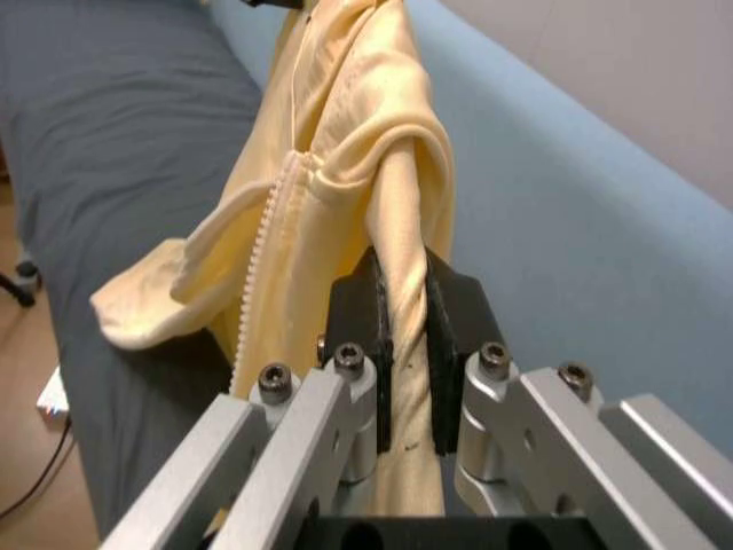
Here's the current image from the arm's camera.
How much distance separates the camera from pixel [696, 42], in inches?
Looks like 19.5 inches.

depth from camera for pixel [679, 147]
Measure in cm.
Roughly 53.0 centimetres.

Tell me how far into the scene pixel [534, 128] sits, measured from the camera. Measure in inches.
It's 22.6 inches away.

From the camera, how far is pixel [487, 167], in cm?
Around 63.1 centimetres.

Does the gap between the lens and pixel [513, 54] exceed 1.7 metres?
no

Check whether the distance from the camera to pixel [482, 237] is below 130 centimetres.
yes

